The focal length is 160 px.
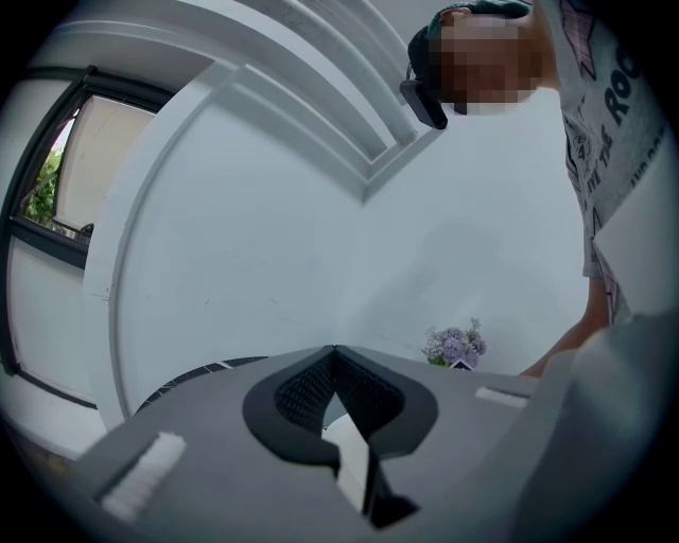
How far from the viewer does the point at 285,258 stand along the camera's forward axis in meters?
0.64

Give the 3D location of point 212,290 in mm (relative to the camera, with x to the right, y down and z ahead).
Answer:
(-420, 71, 456)

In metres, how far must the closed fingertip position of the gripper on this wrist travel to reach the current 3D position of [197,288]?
0.56

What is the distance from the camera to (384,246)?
2.574ft

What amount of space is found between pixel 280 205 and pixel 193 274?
0.41m

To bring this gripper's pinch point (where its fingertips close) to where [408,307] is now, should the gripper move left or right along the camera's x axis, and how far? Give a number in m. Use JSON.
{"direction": "right", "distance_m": 0.288}

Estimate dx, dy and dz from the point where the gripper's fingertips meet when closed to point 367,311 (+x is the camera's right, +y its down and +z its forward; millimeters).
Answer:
(137, 153, 645)

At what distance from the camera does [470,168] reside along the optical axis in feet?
1.77

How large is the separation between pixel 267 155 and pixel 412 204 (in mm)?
700

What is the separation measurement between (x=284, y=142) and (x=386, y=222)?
63.2 cm

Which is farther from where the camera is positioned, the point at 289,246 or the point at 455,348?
the point at 289,246

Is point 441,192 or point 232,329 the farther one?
point 441,192

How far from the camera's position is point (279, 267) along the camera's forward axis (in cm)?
62.5

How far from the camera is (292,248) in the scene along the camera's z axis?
660mm

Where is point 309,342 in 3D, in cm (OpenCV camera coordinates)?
(-13.9, 35.7, 73.4)

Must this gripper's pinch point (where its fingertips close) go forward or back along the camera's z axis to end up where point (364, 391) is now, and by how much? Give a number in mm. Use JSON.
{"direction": "back", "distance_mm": 35}

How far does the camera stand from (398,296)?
667 millimetres

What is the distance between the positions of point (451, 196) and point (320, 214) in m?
0.61

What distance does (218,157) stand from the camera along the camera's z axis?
1.384ft

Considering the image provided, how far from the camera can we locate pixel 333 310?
0.83 m

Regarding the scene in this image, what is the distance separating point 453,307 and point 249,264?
0.76 meters

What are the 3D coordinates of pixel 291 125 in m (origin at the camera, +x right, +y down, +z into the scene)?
(-0.222, -0.686, 0.596)

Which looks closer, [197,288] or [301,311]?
[197,288]

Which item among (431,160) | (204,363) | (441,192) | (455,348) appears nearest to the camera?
(455,348)

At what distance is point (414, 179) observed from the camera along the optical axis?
2.456 ft

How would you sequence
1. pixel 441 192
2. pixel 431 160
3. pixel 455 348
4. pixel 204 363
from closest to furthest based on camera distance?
pixel 455 348
pixel 204 363
pixel 441 192
pixel 431 160

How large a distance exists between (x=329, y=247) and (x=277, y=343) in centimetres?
50.7
